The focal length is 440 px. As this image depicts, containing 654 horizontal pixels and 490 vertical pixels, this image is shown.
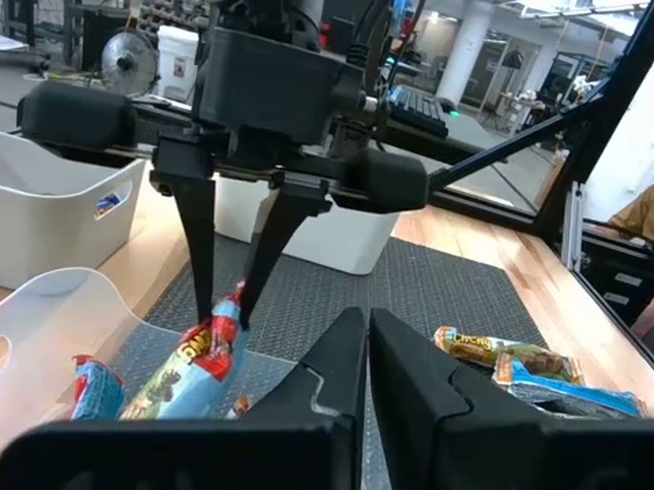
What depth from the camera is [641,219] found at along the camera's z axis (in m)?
1.52

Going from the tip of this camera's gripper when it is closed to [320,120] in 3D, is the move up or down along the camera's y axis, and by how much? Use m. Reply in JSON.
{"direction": "up", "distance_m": 0.074}

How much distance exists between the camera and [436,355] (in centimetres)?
7.7

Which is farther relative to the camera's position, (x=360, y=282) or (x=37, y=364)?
(x=360, y=282)

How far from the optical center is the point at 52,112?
0.17m

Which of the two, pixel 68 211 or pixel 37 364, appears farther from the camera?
pixel 68 211

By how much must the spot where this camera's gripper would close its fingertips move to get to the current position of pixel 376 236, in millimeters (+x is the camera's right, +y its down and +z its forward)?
(40, -29, 343)

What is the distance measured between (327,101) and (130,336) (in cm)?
21.9

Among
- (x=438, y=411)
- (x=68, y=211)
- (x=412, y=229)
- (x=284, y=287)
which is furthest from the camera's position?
(x=412, y=229)

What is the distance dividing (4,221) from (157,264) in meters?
0.13

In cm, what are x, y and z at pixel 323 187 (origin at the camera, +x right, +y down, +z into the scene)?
(-0.2, -2.8, 21.2)

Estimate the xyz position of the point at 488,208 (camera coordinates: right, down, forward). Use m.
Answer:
(0.288, -0.064, 0.788)

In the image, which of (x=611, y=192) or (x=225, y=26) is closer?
(x=225, y=26)

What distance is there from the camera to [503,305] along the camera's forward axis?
1.722ft

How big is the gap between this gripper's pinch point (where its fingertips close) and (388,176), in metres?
0.12

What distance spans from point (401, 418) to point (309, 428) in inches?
1.79

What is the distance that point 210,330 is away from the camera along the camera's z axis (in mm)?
209

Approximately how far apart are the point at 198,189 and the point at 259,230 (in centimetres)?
3.5

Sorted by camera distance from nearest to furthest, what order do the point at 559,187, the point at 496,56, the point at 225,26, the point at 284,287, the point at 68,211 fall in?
the point at 225,26, the point at 68,211, the point at 284,287, the point at 559,187, the point at 496,56

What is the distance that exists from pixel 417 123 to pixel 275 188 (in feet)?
2.73

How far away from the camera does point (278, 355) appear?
343 millimetres

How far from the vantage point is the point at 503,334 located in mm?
470

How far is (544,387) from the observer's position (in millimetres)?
276

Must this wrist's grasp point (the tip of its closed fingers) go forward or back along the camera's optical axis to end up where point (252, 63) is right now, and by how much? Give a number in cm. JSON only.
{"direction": "forward", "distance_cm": 6.6}

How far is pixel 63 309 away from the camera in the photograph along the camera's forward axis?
257mm

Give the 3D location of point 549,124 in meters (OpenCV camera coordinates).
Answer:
(0.347, -0.188, 0.685)

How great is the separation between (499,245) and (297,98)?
57.8 cm
